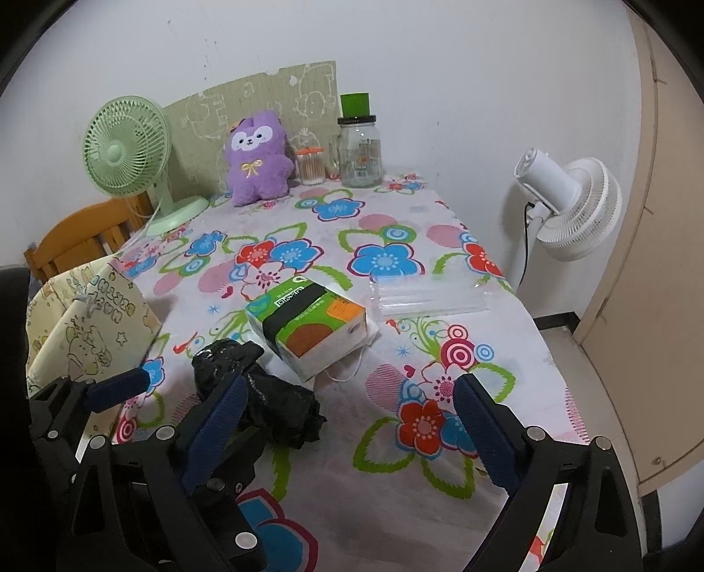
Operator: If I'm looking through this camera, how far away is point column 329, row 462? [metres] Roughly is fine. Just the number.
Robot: 0.14
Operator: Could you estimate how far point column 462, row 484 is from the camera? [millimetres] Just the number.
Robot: 120
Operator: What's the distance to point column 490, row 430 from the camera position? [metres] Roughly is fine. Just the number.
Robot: 0.08
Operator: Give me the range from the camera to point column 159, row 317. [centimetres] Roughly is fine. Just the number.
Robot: 26
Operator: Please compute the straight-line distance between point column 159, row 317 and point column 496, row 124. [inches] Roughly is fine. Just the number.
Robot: 31
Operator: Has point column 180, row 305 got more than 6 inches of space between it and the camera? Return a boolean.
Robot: true
